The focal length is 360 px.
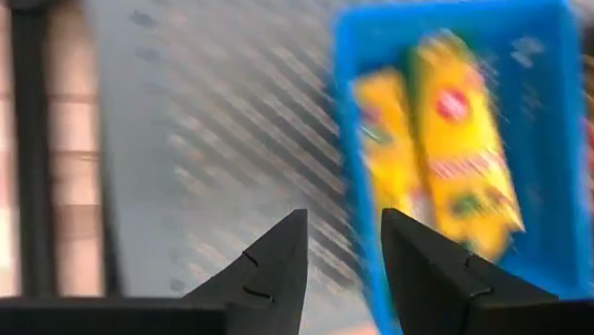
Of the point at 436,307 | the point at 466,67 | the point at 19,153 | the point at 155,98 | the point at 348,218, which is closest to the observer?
the point at 436,307

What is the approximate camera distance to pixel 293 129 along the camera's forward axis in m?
0.319

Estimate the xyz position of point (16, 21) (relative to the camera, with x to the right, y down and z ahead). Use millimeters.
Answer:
(-202, -105, 263)

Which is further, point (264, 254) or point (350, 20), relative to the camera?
point (350, 20)

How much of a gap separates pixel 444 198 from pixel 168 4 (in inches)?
10.06

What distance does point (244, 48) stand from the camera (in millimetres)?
304

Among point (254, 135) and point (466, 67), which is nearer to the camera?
point (466, 67)

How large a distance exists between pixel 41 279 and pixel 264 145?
198 mm

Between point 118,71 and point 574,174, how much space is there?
26.5 centimetres

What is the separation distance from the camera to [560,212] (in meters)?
0.223

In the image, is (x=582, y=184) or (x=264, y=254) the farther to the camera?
(x=582, y=184)

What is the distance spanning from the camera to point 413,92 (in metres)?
0.204

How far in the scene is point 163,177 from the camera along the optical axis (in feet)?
0.566

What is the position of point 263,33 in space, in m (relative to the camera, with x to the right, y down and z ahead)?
(-0.028, -0.115, 0.306)

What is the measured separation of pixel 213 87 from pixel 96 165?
0.365ft

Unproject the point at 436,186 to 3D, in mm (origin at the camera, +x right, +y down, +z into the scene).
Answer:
(82, 11, 207)

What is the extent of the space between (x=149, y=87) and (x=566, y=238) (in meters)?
0.263

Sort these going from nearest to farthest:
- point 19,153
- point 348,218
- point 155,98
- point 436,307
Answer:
1. point 436,307
2. point 155,98
3. point 19,153
4. point 348,218

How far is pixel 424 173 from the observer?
0.207 meters

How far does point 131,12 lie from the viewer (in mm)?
163

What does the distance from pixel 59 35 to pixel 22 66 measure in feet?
0.112

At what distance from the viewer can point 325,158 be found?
32.8 centimetres

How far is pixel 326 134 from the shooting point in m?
0.325
